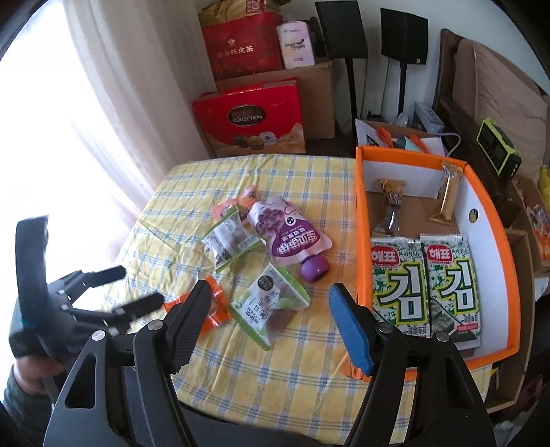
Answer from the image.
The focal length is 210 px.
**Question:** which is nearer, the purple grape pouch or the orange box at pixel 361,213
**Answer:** The orange box

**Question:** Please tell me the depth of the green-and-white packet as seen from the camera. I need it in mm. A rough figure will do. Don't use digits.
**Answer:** Two hundred millimetres

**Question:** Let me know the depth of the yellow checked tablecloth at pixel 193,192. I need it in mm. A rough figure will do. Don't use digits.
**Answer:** Three hundred sixty-two millimetres

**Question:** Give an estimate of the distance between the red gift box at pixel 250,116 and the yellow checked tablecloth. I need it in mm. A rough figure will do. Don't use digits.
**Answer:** Three hundred thirty-nine millimetres

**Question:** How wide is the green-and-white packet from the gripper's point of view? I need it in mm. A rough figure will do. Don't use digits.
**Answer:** Fifty-four millimetres

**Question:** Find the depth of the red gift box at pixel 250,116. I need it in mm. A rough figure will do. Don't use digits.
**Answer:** Five hundred fifty-nine millimetres

